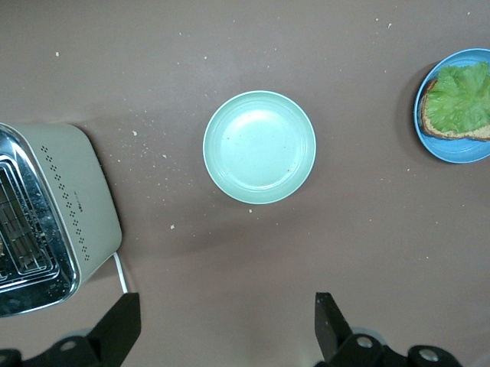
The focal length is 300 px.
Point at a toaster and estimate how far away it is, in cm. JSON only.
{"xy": [60, 228], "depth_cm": 37.5}
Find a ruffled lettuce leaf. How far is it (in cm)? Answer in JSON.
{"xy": [458, 99], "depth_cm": 51.0}
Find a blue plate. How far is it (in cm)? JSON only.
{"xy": [259, 145], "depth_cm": 53.7}
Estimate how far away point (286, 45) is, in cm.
51.0
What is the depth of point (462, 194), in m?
0.580
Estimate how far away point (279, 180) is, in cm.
55.0
